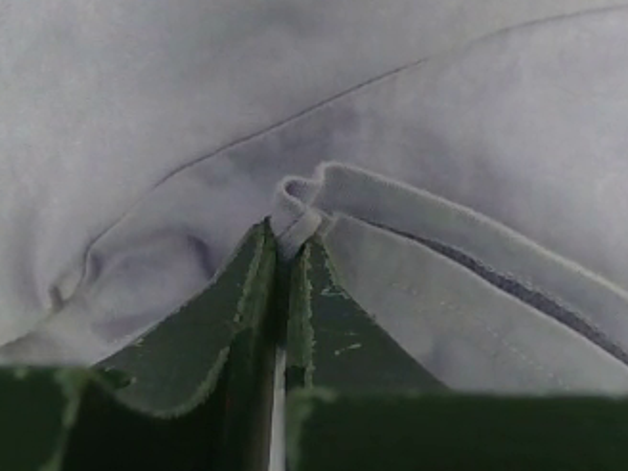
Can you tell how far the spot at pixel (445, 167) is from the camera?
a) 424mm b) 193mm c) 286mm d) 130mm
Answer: b
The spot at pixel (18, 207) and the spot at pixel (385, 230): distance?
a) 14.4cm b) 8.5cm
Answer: b
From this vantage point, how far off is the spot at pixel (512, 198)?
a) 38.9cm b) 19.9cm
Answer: b
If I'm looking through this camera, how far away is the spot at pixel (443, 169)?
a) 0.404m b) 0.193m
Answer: b
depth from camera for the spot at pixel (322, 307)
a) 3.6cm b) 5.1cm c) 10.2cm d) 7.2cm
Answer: c
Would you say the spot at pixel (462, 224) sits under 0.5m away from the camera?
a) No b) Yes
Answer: b
